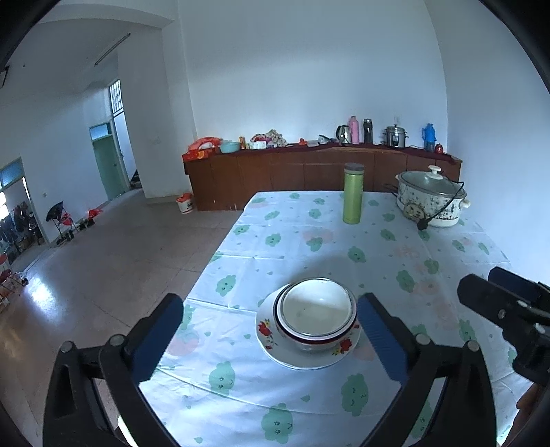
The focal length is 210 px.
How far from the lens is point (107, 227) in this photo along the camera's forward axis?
3.04 metres

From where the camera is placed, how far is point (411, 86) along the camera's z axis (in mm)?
1658

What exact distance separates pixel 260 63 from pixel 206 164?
1.55m

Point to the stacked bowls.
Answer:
[316,311]

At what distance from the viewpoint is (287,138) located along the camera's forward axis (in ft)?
8.26

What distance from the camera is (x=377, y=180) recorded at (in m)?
2.11

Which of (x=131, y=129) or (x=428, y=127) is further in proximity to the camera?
(x=131, y=129)

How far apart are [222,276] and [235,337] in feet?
0.59

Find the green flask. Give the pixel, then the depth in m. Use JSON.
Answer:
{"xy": [353, 194], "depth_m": 0.586}

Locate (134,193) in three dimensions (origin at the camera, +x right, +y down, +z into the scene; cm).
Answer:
(-352.9, -109.2, 461.5)

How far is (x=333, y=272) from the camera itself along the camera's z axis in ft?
1.51

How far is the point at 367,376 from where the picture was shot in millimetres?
247

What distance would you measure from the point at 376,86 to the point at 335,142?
0.96 m

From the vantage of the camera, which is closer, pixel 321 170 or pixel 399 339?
pixel 399 339

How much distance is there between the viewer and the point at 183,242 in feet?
7.42

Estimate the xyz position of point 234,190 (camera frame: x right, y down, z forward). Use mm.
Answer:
(-453, -586, 2666)

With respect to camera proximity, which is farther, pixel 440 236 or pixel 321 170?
pixel 321 170

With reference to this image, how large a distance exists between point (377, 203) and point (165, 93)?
11.257 feet

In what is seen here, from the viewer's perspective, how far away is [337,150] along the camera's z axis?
207.9 cm
